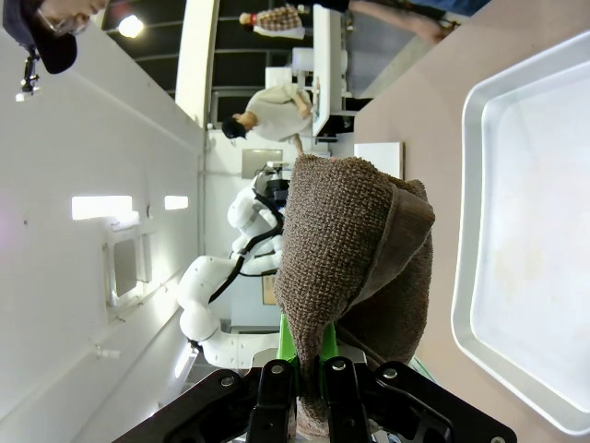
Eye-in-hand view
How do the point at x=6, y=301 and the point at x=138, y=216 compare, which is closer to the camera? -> the point at x=6, y=301
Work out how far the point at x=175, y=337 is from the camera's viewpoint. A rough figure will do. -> 4.1 metres
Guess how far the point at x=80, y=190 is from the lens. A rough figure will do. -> 2.1 metres
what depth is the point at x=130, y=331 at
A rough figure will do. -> 2.9 metres
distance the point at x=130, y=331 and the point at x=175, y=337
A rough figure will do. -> 1.3 metres
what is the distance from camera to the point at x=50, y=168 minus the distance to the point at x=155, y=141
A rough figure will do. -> -1.9 metres
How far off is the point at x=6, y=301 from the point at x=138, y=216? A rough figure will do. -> 2.0 metres
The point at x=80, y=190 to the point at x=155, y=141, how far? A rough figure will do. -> 1.7 metres
